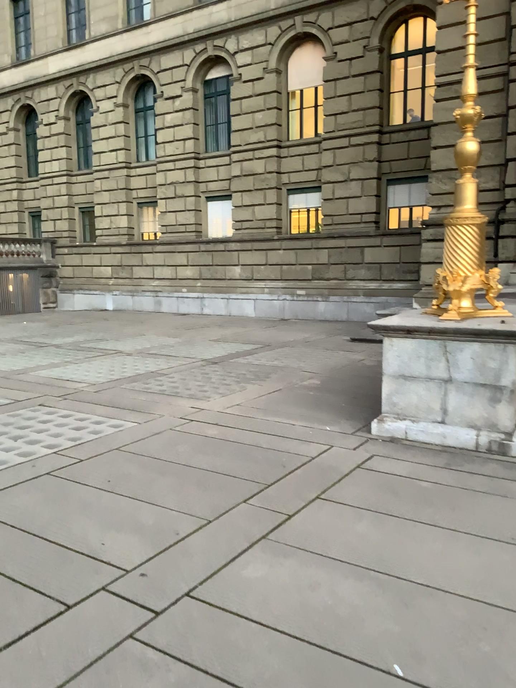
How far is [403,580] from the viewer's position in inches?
120

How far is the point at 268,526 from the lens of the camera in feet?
12.1

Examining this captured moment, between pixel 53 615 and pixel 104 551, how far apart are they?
65cm

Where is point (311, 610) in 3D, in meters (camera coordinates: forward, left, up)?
(2.78, -0.27, -1.33)

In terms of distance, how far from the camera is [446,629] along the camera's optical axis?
2.63 metres

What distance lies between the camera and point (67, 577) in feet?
10.1

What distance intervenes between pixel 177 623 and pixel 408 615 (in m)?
1.10

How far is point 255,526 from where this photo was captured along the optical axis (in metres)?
3.68

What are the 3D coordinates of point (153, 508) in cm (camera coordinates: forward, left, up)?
(396, 72, -119)

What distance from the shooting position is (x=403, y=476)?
452cm

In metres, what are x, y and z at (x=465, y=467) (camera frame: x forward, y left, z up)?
(4.68, -1.70, -1.08)

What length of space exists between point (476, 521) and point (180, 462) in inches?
93.4

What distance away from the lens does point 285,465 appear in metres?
4.78

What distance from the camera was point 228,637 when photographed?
258cm

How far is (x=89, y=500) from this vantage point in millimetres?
4094
